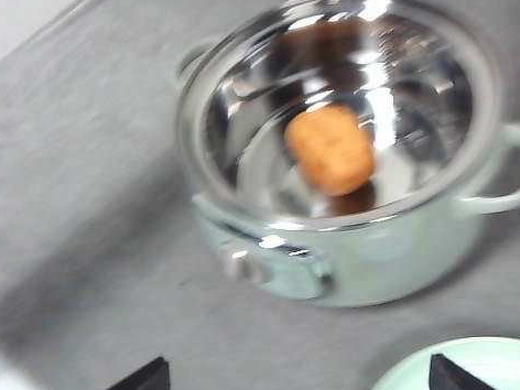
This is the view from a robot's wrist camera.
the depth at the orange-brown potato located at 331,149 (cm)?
38.4
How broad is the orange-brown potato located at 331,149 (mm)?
61
